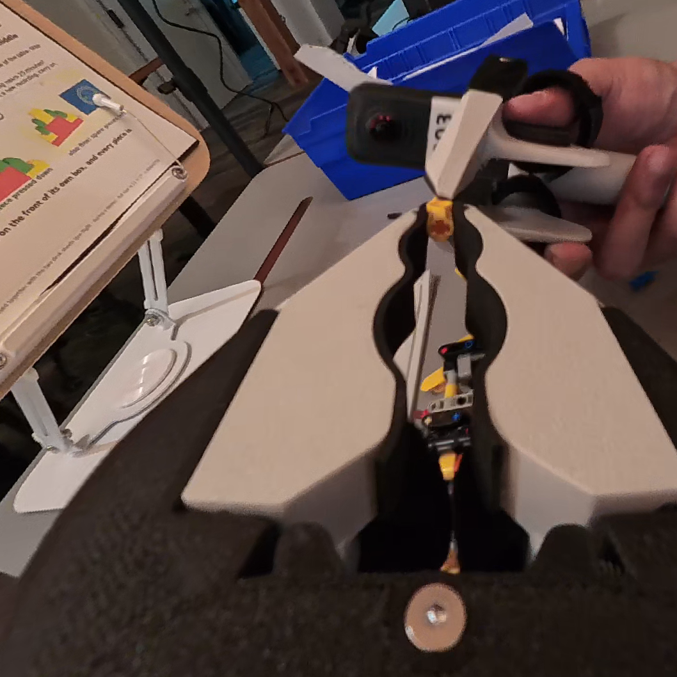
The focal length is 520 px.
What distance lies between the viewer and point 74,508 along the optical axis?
7.5 centimetres

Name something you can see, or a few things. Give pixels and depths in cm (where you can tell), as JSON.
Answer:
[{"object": "blue bin", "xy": [465, 70]}, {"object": "white stand", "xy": [118, 410], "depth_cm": 50.9}]

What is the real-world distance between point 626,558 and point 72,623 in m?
0.059

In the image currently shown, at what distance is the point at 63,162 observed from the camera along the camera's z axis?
0.416 m

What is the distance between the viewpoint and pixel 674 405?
7.0cm

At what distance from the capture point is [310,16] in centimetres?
468.4

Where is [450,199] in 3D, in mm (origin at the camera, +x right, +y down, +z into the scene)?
(33, -40, 139)

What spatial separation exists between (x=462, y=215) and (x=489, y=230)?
1.2cm

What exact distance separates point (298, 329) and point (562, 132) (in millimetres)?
142

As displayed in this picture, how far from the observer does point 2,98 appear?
0.413 meters

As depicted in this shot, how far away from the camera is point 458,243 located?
124 millimetres

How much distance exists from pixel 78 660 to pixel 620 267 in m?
0.219

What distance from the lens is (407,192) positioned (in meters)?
0.504

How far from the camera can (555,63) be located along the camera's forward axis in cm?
36.8

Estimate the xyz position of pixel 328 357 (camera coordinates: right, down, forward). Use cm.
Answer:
(0.0, 0.2, 8.8)
